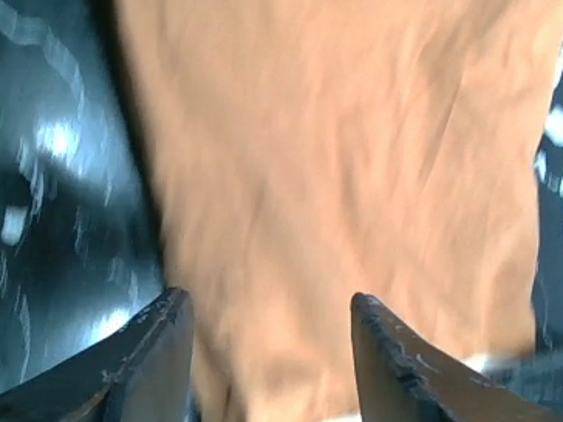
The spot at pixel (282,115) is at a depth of 7.9 inches.
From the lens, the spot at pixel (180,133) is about 7.3 inches away.
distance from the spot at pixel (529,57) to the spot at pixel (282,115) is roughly 4.6 inches
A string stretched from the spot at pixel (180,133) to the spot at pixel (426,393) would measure 4.9 inches.
